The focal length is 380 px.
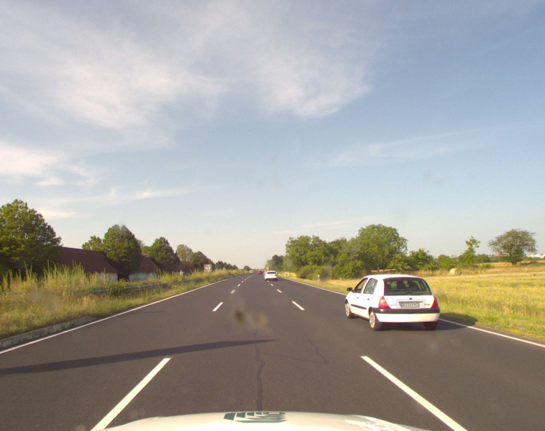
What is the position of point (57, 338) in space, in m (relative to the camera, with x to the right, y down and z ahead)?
(-5.09, 2.85, 8.25)

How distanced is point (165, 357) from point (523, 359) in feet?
20.0

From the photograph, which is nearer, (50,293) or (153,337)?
(153,337)

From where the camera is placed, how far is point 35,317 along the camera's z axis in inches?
379

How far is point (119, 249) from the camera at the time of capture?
68478mm

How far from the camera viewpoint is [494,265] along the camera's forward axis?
269 feet

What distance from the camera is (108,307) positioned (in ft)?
44.3

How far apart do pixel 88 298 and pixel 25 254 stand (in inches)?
1281

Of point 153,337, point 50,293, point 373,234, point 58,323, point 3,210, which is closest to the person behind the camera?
point 153,337

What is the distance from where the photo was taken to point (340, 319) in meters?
11.4

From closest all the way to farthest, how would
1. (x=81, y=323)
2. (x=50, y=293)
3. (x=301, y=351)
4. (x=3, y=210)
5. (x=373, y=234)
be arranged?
(x=301, y=351) < (x=81, y=323) < (x=50, y=293) < (x=3, y=210) < (x=373, y=234)

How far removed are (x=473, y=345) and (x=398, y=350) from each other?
66.7 inches

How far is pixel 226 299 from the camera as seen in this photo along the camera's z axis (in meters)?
20.2

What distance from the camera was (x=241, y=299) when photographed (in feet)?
65.9

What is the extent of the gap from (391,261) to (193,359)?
67656 mm

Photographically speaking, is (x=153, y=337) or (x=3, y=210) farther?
(x=3, y=210)

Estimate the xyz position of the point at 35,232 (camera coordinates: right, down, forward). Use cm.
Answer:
(-2734, 192, 4162)

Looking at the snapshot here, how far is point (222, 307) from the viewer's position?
15.8 m

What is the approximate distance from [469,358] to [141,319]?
958cm

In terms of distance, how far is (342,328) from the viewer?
9721 mm

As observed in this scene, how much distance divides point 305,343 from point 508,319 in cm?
681

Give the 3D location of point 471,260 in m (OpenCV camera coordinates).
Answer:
(38.70, 9.00, 75.63)

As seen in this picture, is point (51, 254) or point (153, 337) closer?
point (153, 337)
